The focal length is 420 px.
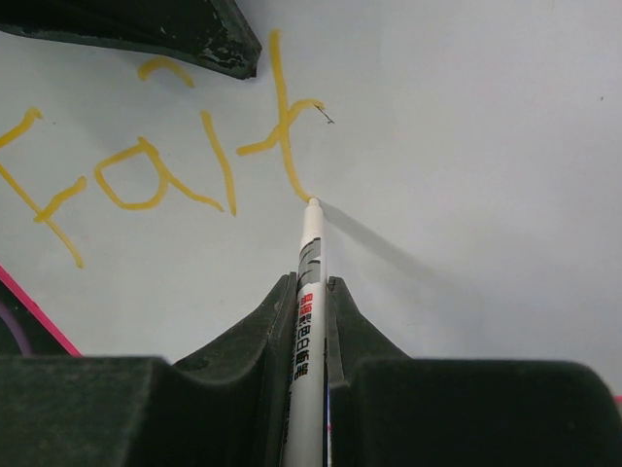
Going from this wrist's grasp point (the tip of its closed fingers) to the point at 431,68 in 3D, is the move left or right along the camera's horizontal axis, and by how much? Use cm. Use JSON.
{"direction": "right", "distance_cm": 4.3}

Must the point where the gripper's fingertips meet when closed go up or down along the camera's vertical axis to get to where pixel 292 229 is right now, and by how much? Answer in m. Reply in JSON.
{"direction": "up", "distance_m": 0.020}

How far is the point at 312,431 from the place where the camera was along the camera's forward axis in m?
0.09

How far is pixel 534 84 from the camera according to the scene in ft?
0.49

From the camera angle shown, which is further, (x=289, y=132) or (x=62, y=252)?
(x=62, y=252)

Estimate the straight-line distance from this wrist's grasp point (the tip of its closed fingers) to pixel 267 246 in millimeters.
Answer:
58

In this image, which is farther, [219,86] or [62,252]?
[62,252]

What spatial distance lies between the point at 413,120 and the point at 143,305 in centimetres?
16.8

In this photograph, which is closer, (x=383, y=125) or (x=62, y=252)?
(x=383, y=125)

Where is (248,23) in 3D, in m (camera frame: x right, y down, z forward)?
(-0.021, -0.071, 0.142)

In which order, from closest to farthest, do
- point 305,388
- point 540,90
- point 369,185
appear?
point 305,388 < point 540,90 < point 369,185

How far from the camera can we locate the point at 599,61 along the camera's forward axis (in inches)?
5.69

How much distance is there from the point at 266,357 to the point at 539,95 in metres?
0.14

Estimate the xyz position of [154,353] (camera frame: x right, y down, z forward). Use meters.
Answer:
(-0.094, 0.072, 0.256)

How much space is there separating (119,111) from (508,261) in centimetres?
18.5

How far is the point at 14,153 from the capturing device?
174mm

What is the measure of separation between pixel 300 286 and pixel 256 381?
0.226 ft

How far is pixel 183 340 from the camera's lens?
0.811 feet

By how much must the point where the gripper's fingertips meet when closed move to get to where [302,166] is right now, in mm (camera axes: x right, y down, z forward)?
(-4, -46, 26)

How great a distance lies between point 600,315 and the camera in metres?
0.23

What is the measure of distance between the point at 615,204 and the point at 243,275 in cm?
17.6

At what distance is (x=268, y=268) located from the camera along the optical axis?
0.21 meters

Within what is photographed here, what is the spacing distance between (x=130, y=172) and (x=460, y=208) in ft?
0.47

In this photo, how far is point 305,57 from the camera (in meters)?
0.15

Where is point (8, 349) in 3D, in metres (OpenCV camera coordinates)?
(-0.263, 0.101, 0.374)

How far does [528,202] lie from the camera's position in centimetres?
18.2

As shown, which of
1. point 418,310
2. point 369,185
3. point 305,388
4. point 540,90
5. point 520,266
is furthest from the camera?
point 418,310
